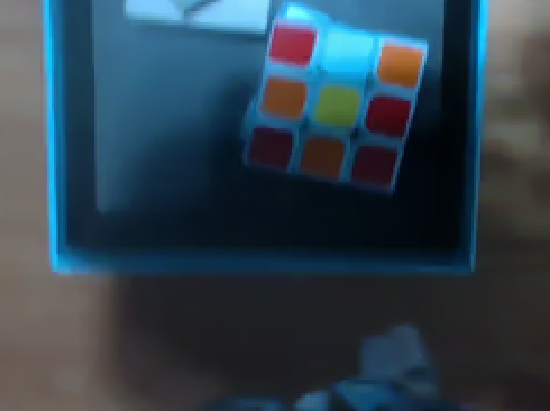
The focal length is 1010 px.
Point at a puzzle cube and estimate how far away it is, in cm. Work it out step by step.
Location: (333, 108)
Endpoints: (262, 83), (412, 119)
Apparent span = sqrt((412 - 262)^2 + (119 - 83)^2) = 154 px
Actual span ≈ 5.4 cm
Distance = focal length * actual span / apparent span = 1010 * 5.4 / 154 = 35.4 cm
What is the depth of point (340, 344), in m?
0.439
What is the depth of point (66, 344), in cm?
43.4
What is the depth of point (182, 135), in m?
0.412
